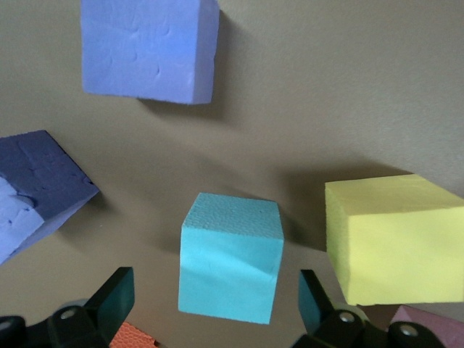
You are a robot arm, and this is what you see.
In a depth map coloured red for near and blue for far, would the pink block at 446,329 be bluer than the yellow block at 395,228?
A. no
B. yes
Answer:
B
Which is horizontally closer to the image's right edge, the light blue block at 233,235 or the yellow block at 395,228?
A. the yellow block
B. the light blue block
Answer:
A
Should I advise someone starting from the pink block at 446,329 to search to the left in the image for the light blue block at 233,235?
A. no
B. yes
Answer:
B
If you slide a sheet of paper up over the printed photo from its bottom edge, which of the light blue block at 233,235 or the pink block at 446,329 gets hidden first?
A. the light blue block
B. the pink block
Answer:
B
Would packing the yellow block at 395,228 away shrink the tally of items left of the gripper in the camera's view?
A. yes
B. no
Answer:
B
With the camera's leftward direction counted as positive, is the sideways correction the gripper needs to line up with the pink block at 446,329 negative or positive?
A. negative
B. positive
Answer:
A
